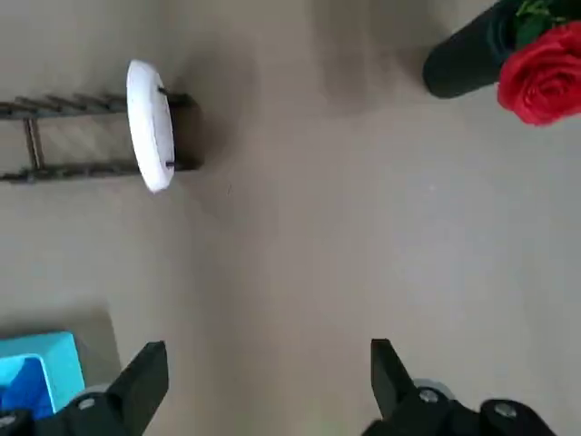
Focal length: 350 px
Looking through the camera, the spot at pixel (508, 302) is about 69.5 centimetres away.
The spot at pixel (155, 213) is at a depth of 62.5 centimetres.
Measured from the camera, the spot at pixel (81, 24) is 57.0 centimetres away.
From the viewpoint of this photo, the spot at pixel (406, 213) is 65.4 centimetres away.
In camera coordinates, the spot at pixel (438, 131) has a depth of 63.5 centimetres.
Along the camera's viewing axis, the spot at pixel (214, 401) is 68.6 centimetres out.
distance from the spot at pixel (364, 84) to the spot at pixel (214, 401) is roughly 66.0 centimetres
